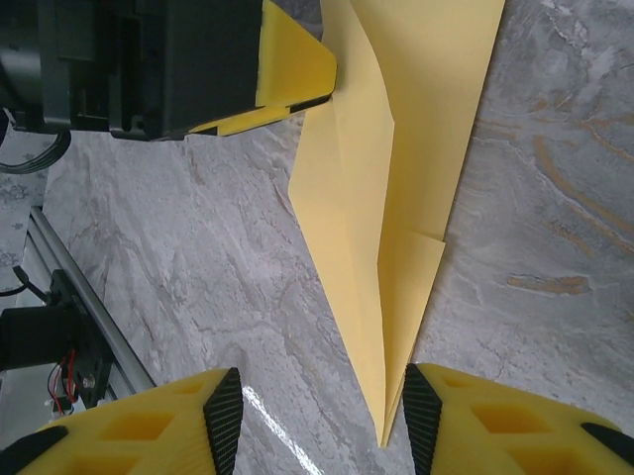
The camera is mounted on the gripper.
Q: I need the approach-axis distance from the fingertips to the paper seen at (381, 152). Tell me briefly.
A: 0.087 metres from the fingertips.
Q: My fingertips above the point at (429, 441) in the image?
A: Yes.
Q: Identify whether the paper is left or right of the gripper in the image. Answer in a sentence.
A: I'd say right.
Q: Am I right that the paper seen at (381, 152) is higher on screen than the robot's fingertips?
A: Yes.
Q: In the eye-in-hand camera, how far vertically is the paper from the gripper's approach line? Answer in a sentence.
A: Go 0.036 metres up.
